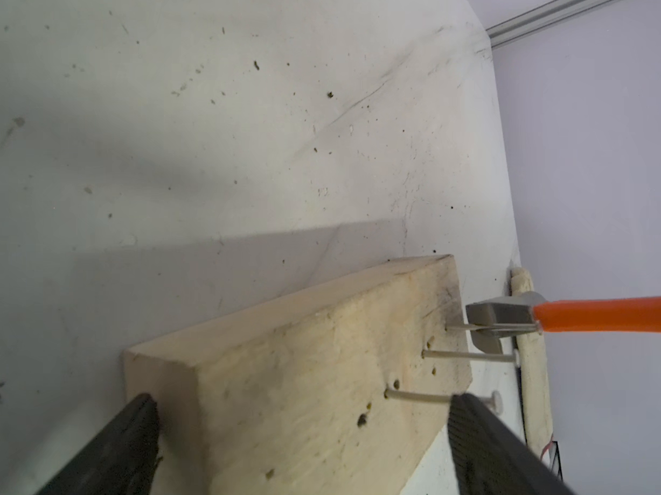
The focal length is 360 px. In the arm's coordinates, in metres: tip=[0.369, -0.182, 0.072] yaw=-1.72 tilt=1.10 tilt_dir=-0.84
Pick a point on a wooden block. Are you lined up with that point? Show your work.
Wooden block: pixel (306, 370)
Where the gripper would land, going straight down: (276, 408)
Error right in the picture ≈ 0.013 m
Error up in the picture ≈ 0.008 m
Picture right, in the arm's axes = (cos(yaw), sin(yaw)) = (cos(-1.72), sin(-1.72)) = (-0.149, -0.989)
Picture up, in the arm's axes = (-sin(yaw), cos(yaw)) = (0.989, -0.149)
Move = error right × picture right + error up × picture up = 0.013 × (-0.149, -0.989) + 0.008 × (0.989, -0.149) = (0.006, -0.014) m
Target = tip + move = (0.369, -0.182) + (0.006, -0.014) = (0.375, -0.196) m
Length of the move = √(0.006² + (-0.014)²) = 0.015 m
Lined up (within 0.02 m)? 0.015 < 0.02, so yes
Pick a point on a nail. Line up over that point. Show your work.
Nail: pixel (457, 325)
Where the gripper would land, going straight down: (276, 408)
Error right in the picture ≈ 0.158 m
Error up in the picture ≈ 0.020 m
Picture right, in the arm's axes = (cos(yaw), sin(yaw)) = (cos(-1.72), sin(-1.72)) = (-0.149, -0.989)
Picture up, in the arm's axes = (-sin(yaw), cos(yaw)) = (0.989, -0.149)
Move = error right × picture right + error up × picture up = 0.158 × (-0.149, -0.989) + 0.020 × (0.989, -0.149) = (-0.004, -0.159) m
Target = tip + move = (0.369, -0.182) + (-0.004, -0.159) = (0.365, -0.341) m
Length of the move = √((-0.004)² + (-0.159)²) = 0.159 m
Lined up already (within 0.02 m)? 0.159 ≥ 0.02, so no
